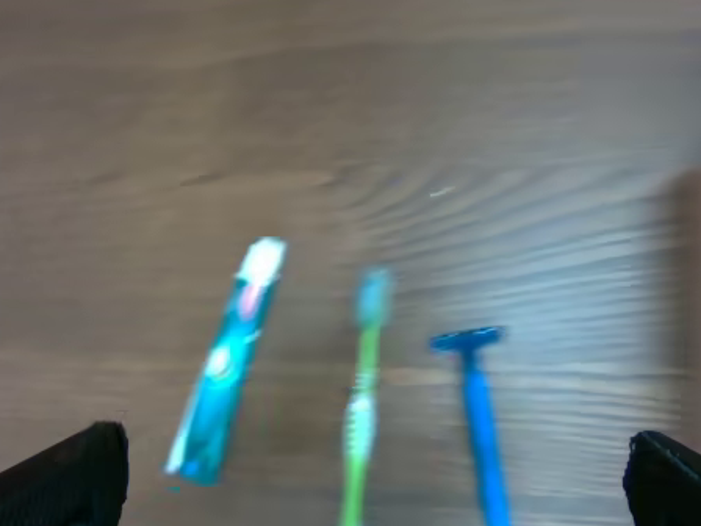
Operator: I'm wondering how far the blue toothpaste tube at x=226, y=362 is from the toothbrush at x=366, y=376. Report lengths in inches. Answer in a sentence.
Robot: From the toothbrush at x=366, y=376 to the blue toothpaste tube at x=226, y=362 it is 3.3 inches.
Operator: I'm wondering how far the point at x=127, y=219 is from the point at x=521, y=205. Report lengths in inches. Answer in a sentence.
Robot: From the point at x=521, y=205 to the point at x=127, y=219 it is 10.1 inches.
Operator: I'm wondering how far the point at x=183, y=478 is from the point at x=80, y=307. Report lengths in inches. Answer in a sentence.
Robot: From the point at x=80, y=307 to the point at x=183, y=478 it is 5.1 inches.
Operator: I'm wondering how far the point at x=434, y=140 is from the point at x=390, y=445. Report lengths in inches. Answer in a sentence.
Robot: From the point at x=390, y=445 to the point at x=434, y=140 it is 7.4 inches.
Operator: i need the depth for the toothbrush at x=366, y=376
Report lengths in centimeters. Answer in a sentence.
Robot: Measured from the camera, the toothbrush at x=366, y=376 is 30.3 centimeters away.
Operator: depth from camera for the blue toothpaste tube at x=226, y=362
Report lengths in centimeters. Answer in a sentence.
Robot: Along the camera's viewing axis, the blue toothpaste tube at x=226, y=362 is 30.3 centimeters out.
